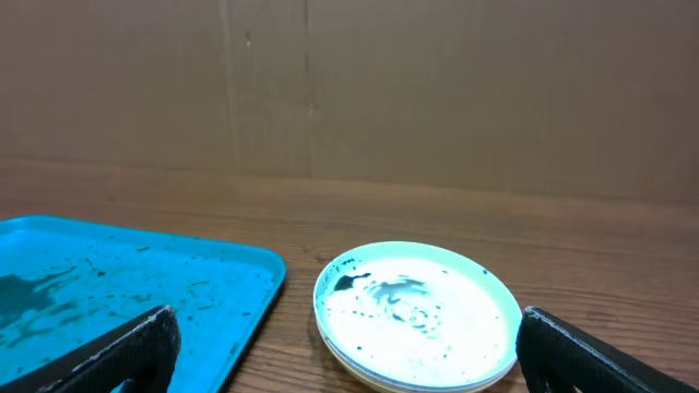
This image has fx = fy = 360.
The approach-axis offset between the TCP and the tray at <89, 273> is 24.2 centimeters.
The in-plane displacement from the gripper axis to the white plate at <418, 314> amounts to 6.6 centimeters to the right and 16.5 centimeters down.
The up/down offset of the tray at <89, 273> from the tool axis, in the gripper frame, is 16.8 centimeters down.
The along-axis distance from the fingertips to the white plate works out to 18.0 centimeters.
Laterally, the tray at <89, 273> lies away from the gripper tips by 28.5 centimeters to the left.
